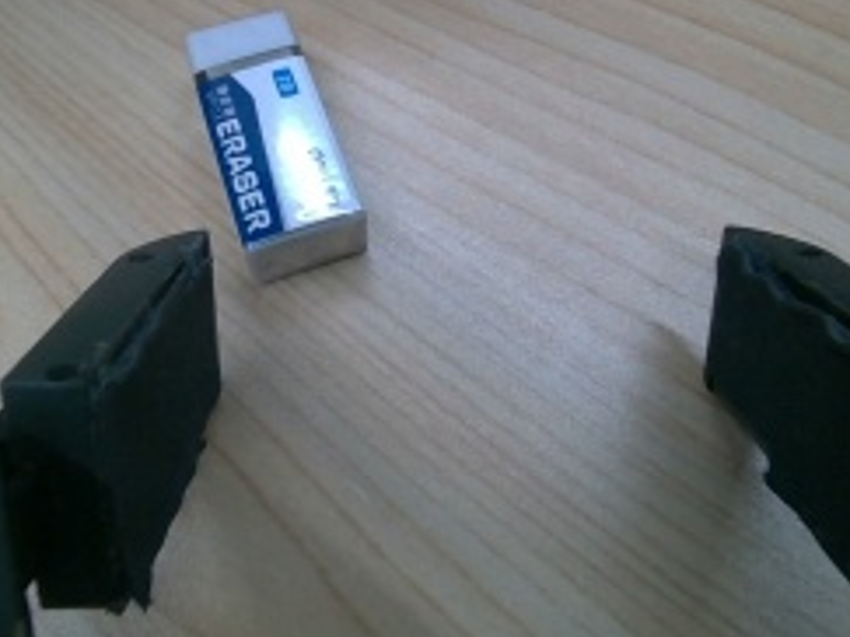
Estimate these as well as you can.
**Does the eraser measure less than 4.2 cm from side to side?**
Yes

